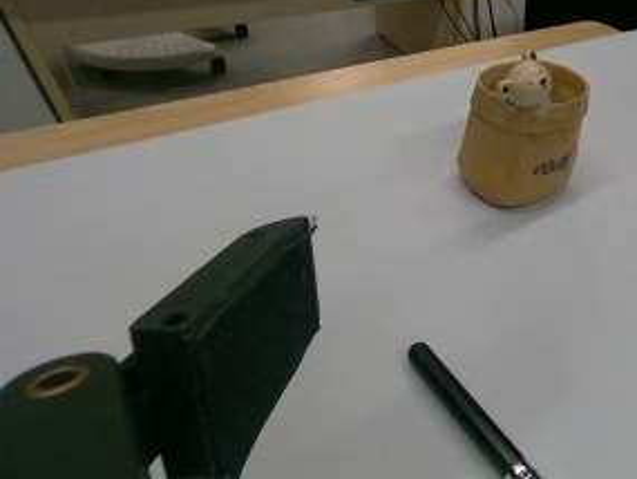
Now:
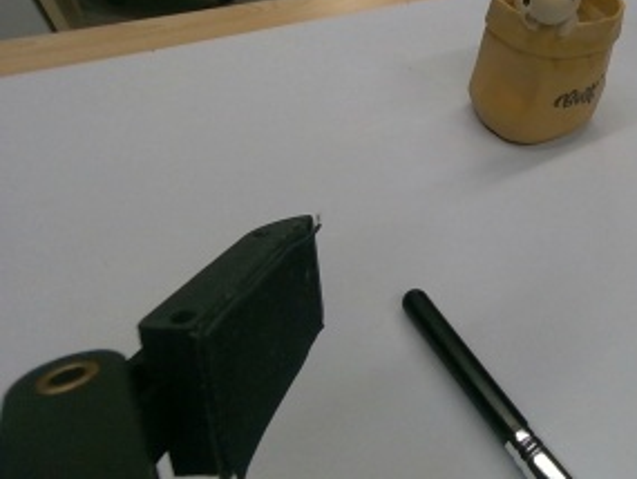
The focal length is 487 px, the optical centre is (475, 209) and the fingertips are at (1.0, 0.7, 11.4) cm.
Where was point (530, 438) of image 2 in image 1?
[526, 470]
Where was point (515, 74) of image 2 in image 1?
[498, 149]
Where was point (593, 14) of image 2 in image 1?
[563, 93]
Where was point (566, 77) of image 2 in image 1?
[543, 149]
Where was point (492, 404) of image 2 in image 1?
[491, 441]
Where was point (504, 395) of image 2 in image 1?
[501, 433]
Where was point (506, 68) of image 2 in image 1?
[490, 143]
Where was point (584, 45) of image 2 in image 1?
[557, 122]
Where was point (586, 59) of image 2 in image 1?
[559, 133]
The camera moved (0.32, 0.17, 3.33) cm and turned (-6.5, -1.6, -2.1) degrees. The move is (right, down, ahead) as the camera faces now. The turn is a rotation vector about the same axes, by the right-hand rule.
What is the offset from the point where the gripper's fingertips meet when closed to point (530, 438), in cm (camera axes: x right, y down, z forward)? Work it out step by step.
Same point in image 1: (526, 470)
Lens distortion: small
Without the rotation = (526, 470) rotated by (6.5, 1.6, 2.1) degrees = (529, 405)
Parallax in y = 405 − 438 = -33 px
Pixels from centre = 405 − 209 = 196 px
Depth = (focal length × move down − pixels from centre × move ahead) / parallax = (487 × 0.17 − 196 × 3.33) / (-33) = (82.79 − 652.68) / (-33) = -569.89 / (-33) = 17.3 cm
Right of the camera = (x − centre x) × depth / focal length = (530 − 475) × 17.3 / 487 = 2.0 cm
Down from the camera = (y − centre y) × depth / focal length = (438 − 209) × 17.3 / 487 = 8.1 cm
From the fingertips = (right, down, depth) − fingertips = (2.0, 8.1, 17.3) − (1.0, 0.7, 11.4) = (1.0, 7.4, 5.9) cm
If I closed now, would that point be between the fingertips? no
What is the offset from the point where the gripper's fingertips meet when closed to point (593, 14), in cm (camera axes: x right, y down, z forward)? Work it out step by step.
Same point in image 1: (563, 93)
Lens distortion: small
Without the rotation = (563, 93) rotated by (6.5, 1.6, 2.1) degrees = (586, 36)
Parallax in y = 36 − 14 = 22 px
Pixels from centre = 36 − 209 = -173 px
Depth = (focal length × move down − pixels from centre × move ahead) / parallax = (487 × 0.17 − (-173) × 3.33) / 22 = (82.79 − (-576.09)) / 22 = 658.88 / 22 = 29.9 cm
Right of the camera = (x − centre x) × depth / focal length = (593 − 475) × 29.9 / 487 = 7.2 cm
Down from the camera = (y − centre y) × depth / focal length = (14 − 209) × 29.9 / 487 = -12.0 cm
From the fingertips = (right, down, depth) − fingertips = (7.2, -12.0, 29.9) − (1.0, 0.7, 11.4) = (6.2, -12.7, 18.5) cm
If I closed now, would that point be between the fingertips? no
